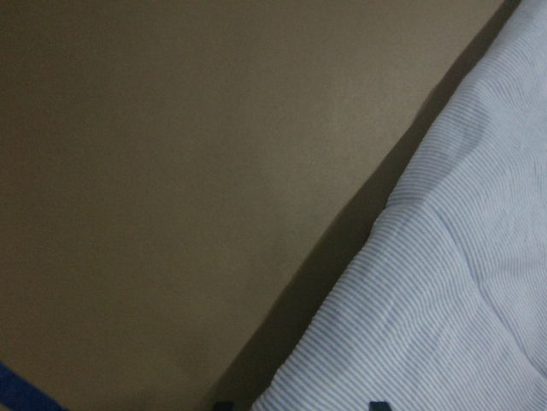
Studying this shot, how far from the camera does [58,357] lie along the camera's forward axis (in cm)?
13.9

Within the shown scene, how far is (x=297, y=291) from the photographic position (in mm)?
182

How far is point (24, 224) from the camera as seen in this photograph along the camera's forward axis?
133 millimetres

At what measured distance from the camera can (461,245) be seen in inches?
7.66

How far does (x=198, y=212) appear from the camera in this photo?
0.524 ft

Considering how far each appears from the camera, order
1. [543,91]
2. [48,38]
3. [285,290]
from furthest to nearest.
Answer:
1. [543,91]
2. [285,290]
3. [48,38]

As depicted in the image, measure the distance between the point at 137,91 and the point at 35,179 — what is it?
0.05 m

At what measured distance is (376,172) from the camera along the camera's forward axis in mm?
201

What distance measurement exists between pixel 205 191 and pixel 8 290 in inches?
2.96

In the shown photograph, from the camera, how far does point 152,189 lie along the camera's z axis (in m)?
0.15

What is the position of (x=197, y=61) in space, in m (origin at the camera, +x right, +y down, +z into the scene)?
(-0.031, -0.058, 0.158)

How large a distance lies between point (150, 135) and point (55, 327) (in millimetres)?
76

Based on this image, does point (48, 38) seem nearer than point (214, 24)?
Yes

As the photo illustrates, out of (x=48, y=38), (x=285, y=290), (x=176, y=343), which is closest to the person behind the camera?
(x=48, y=38)

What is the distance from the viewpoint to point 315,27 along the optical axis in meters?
0.18

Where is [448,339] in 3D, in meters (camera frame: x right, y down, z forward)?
(0.085, 0.064, 0.193)

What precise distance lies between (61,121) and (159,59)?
4.2cm

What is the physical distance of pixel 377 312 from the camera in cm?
16.9

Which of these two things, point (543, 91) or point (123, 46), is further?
point (543, 91)

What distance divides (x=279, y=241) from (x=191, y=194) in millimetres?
44

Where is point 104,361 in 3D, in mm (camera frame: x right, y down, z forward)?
(-62, 56, 146)

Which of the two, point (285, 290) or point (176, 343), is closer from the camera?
point (176, 343)

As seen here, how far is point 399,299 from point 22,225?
14.9 cm
